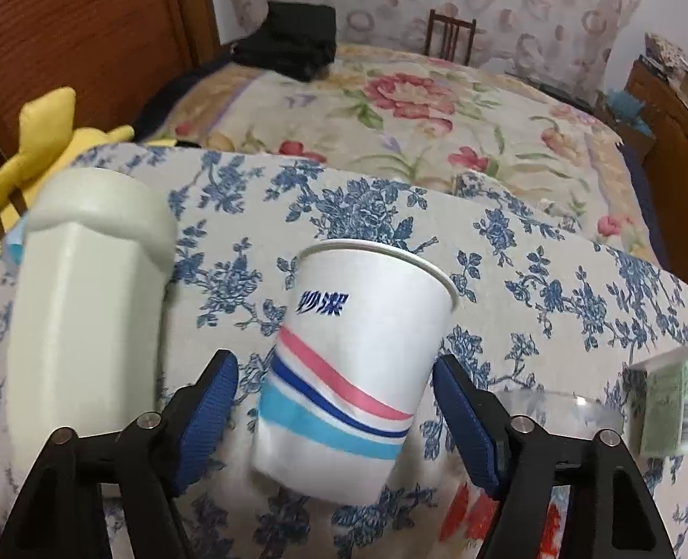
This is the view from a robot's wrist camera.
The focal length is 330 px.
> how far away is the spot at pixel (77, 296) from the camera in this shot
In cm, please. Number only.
9
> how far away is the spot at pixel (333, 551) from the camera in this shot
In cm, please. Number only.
11
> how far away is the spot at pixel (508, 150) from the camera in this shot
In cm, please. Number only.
69
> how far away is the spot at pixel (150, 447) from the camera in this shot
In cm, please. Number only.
6
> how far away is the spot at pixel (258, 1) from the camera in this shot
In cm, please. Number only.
136
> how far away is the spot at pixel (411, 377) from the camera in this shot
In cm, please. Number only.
10
